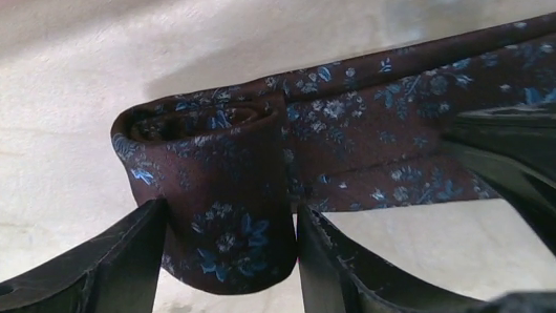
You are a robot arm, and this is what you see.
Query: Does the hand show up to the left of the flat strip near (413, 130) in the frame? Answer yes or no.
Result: yes
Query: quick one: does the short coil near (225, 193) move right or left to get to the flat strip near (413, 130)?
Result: right
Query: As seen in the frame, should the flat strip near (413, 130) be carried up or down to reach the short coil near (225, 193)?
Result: down
